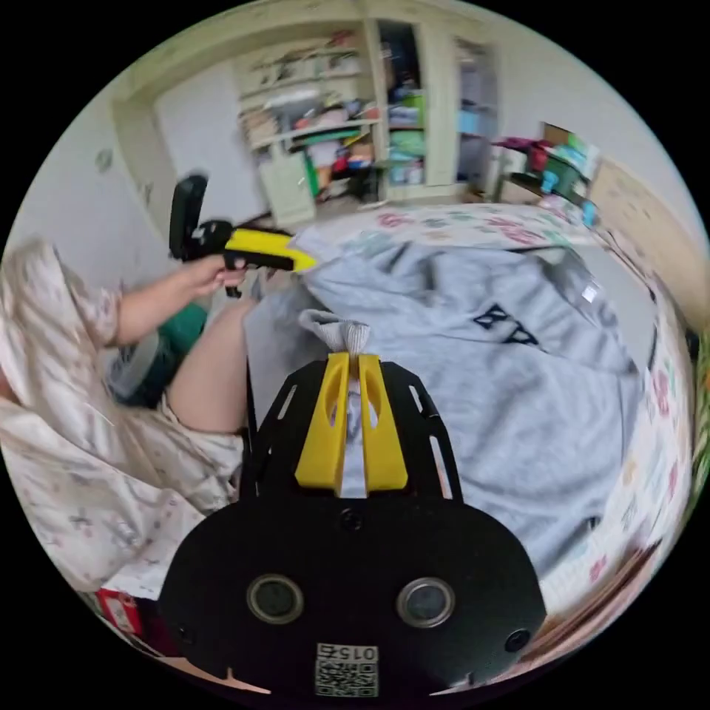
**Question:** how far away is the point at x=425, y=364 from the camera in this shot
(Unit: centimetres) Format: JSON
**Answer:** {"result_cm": 29.0}

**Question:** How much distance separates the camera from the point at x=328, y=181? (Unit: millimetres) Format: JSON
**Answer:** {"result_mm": 1839}

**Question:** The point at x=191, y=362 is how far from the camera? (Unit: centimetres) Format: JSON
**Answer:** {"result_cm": 36.8}

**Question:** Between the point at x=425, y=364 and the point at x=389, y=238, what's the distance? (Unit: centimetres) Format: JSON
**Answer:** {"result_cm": 40.6}

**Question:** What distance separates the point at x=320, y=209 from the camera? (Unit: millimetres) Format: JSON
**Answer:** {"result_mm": 2042}

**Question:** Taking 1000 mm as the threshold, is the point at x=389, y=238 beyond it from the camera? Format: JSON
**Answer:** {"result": false}

